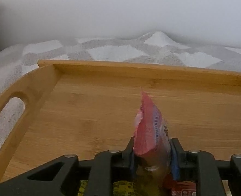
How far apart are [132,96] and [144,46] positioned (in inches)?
7.44

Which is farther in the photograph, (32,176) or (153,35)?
(153,35)

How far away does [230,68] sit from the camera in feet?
1.032

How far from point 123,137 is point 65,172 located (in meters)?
0.110

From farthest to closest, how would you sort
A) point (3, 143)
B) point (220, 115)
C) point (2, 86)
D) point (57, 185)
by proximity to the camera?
point (2, 86) > point (220, 115) > point (3, 143) > point (57, 185)

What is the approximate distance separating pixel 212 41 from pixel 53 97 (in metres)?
0.387

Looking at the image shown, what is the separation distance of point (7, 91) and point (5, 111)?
0.021 m

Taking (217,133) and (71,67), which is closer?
(217,133)

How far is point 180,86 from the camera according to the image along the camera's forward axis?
0.809 ft

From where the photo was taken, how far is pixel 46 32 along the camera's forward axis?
0.482 meters

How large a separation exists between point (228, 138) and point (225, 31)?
13.62 inches

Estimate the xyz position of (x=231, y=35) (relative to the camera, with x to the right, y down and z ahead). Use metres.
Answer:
(0.264, -0.154, 0.422)

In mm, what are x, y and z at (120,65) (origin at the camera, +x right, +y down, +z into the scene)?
(-1, -42, 261)

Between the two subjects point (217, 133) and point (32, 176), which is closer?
point (32, 176)

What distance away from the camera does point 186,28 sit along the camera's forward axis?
1.429 ft

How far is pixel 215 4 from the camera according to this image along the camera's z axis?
1.265ft

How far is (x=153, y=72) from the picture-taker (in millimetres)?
255

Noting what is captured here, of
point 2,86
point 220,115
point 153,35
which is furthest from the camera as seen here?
point 153,35

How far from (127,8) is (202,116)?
0.321 metres

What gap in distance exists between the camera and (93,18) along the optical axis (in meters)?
0.450

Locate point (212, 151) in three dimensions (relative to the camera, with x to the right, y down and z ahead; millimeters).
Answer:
(83, 50, 167)

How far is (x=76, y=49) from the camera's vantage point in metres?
0.387

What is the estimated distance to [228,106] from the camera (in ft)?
0.702
